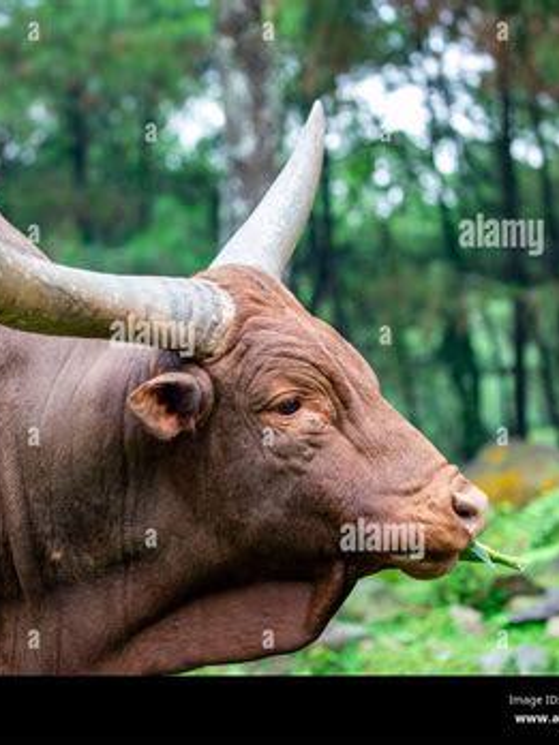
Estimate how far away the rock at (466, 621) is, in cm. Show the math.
Edges: (451, 619), (483, 619)
Real size ~ 19.9 cm
Apparent size = 483 - 451 = 32 px
Focal length ~ 1540 px
Distance = focal length * real size / apparent size = 1540 * 19.9 / 32 = 957.7 cm
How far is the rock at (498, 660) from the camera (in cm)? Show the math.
Edges: (480, 661), (512, 661)
Real size ~ 17.2 cm
Apparent size = 512 - 480 = 32 px
Distance = focal length * real size / apparent size = 1540 * 17.2 / 32 = 827.8 cm
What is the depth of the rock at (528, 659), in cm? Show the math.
Edges: (513, 659), (548, 659)
Real size ~ 18.4 cm
Apparent size = 548 - 513 = 35 px
Distance = focal length * real size / apparent size = 1540 * 18.4 / 35 = 809.6 cm
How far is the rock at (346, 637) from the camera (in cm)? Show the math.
Edges: (316, 644), (365, 626)
Real size ~ 31.9 cm
Apparent size = sqrt((365 - 316)**2 + (644 - 626)**2) = 52 px
Distance = focal length * real size / apparent size = 1540 * 31.9 / 52 = 944.7 cm
